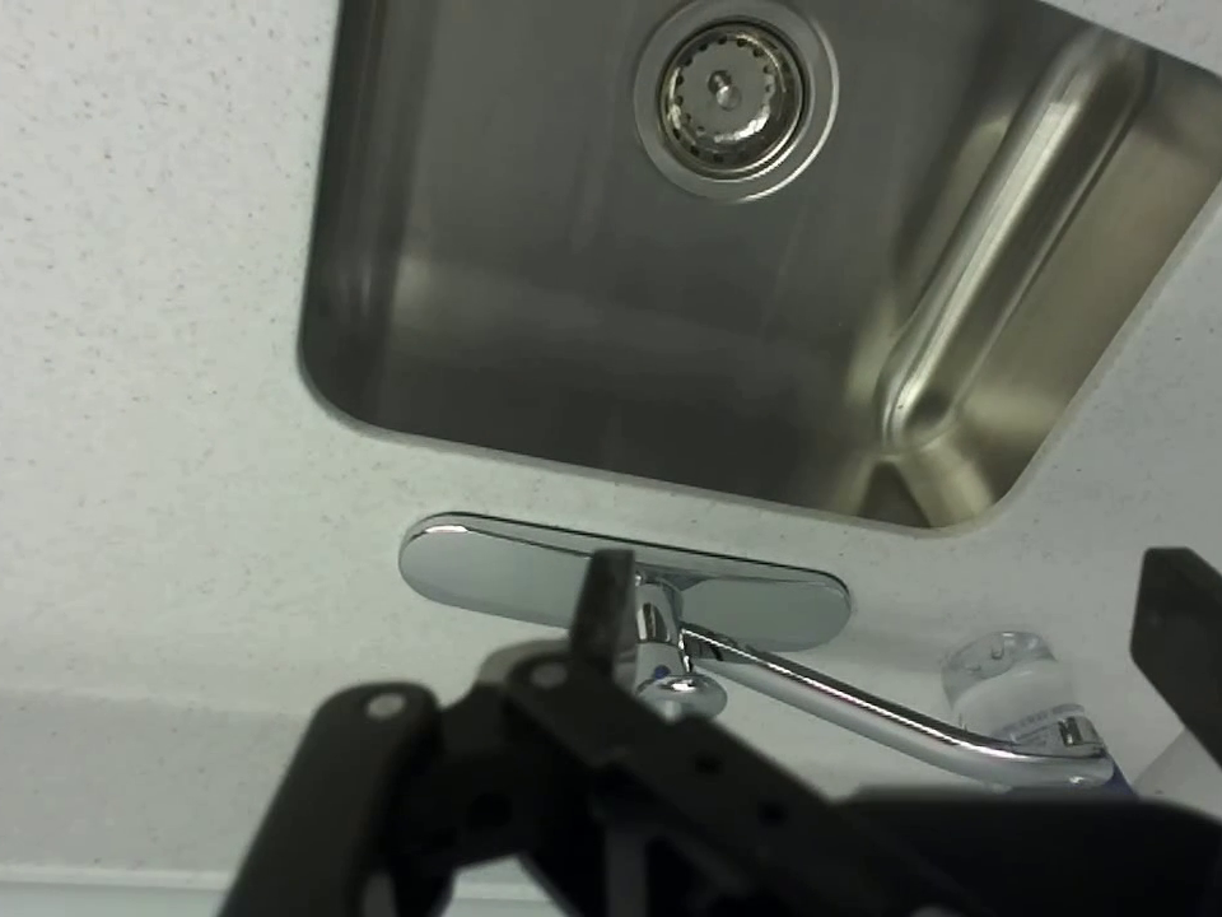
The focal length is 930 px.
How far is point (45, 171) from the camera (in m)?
0.35
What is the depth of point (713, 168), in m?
0.55
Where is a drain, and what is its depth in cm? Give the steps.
Pixel: (738, 71)
Edges: (634, 100), (835, 100)
Size in the image = 835 - 634 = 201 px
Actual size ≈ 11.5 cm
Depth = focal length * actual size / size in the image = 930 * 11.5 / 201 = 53.2 cm
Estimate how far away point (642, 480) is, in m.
0.49
